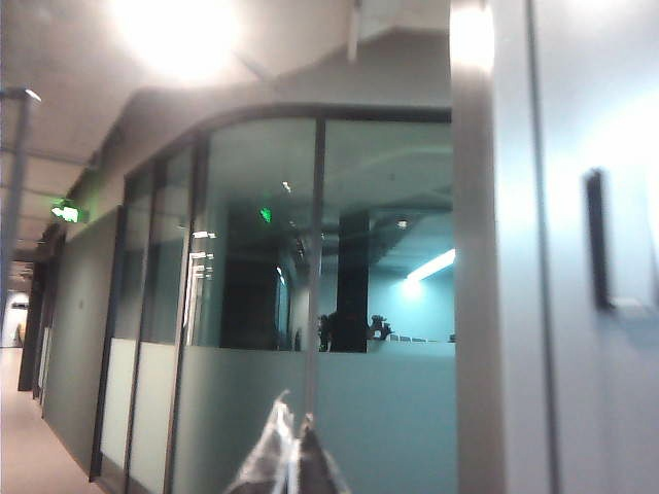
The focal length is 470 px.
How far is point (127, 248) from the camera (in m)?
3.584
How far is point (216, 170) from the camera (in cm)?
275.1
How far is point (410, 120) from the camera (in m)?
2.439
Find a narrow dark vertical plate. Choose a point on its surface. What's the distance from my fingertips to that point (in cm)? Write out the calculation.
Where the fingertips would meet: pixel (292, 435), depth ≈ 9.5 cm
Narrow dark vertical plate: pixel (597, 241), depth ≈ 27.6 cm
Forward = object depth - fingertip depth = 27.6 - 9.5 = 18.1 cm
Right of the fingertips ≈ 16.1 cm
Down from the fingertips ≈ -4.2 cm
Distance = sqrt(forward^2 + right^2 + down^2) = sqrt(18.1^2 + 16.1^2 + (-4.2)^2) = 24.6 cm
